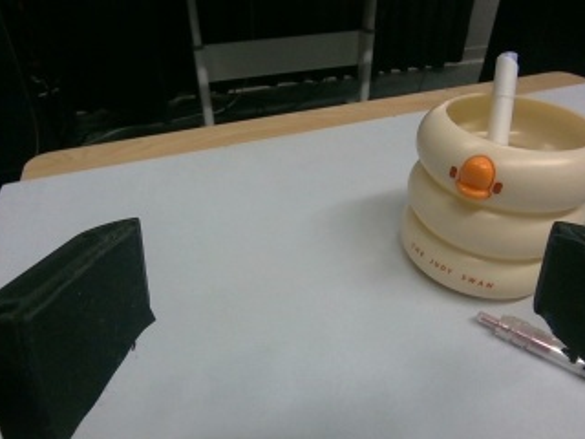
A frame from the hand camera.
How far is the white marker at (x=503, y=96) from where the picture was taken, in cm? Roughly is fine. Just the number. 23
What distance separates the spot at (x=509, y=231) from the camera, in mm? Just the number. 202
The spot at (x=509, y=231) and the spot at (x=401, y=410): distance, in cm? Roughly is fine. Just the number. 11
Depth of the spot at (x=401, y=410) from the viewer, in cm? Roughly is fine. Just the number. 19
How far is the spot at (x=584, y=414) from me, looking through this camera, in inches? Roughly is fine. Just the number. 7
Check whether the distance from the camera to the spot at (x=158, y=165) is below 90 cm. Yep.
